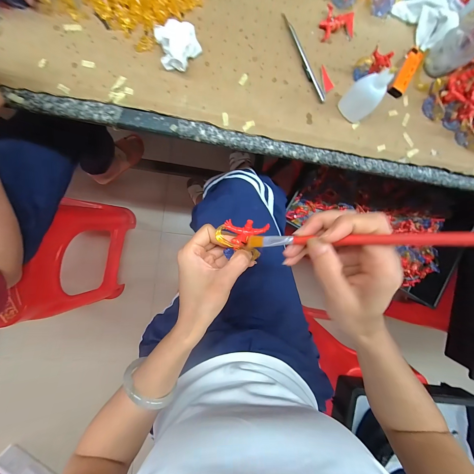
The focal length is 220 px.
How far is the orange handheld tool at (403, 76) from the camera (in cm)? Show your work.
Opposite edges: (418, 49), (392, 96)
True span across the line of sight ≈ 8.5 cm
Span in the image = sqrt((418 - 392)^2 + (96 - 49)^2) = 54 px
Depth = focal length * true span / span in the image = 220 * 8.5 / 54 = 34.6 cm
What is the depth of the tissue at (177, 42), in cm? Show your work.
Opposite edges: (177, 20), (177, 70)
True span across the line of sight ≈ 6.8 cm
Span in the image = 70 - 20 = 50 px
Depth = focal length * true span / span in the image = 220 * 6.8 / 50 = 29.9 cm
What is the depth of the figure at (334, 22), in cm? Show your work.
Opposite edges: (328, 3), (328, 39)
True span across the line of sight ≈ 5.5 cm
Span in the image = 39 - 3 = 36 px
Depth = focal length * true span / span in the image = 220 * 5.5 / 36 = 33.6 cm
